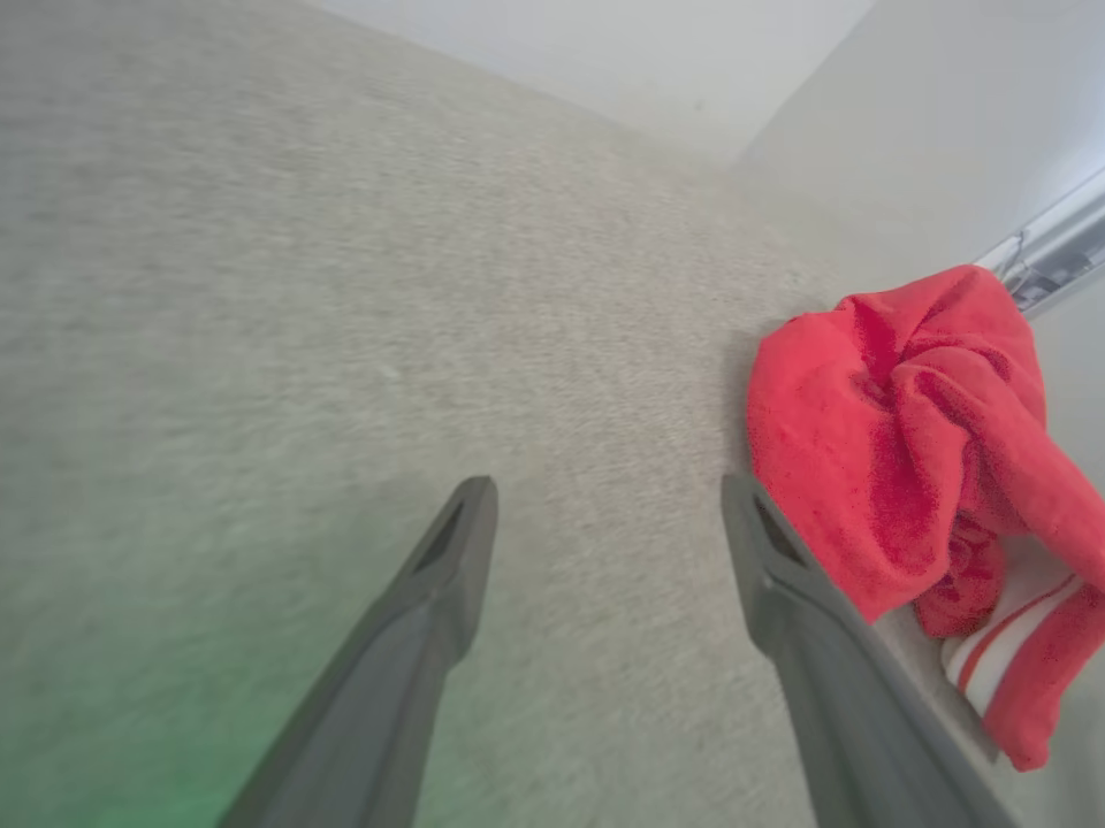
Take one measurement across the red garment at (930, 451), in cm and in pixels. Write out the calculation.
Real size: about 15.8 cm
Edge pixels: (830, 312), (1083, 663)
Apparent size = sqrt((1083 - 830)^2 + (663 - 312)^2) = 433 px
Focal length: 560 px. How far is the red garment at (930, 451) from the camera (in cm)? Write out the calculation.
Distance from the camera = focal length * real size / apparent size = 560 * 15.8 / 433 = 20.4 cm
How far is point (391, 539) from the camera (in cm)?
13.1
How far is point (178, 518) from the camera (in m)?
0.110
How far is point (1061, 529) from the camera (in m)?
0.177
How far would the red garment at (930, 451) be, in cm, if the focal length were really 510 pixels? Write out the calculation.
Distance from the camera = focal length * real size / apparent size = 510 * 15.8 / 433 = 18.6 cm
